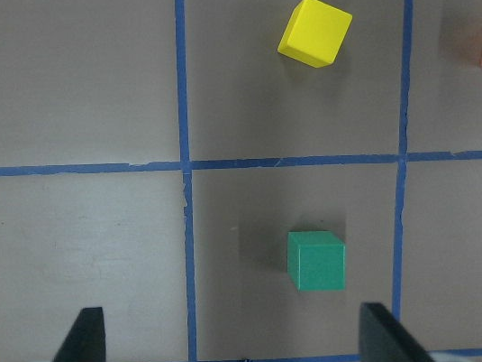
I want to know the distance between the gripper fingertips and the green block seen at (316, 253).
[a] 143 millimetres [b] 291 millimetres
[b] 291 millimetres
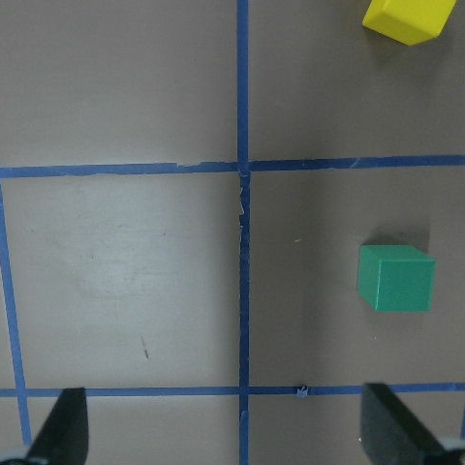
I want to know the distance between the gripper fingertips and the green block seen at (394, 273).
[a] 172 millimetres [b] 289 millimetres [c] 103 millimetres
[b] 289 millimetres
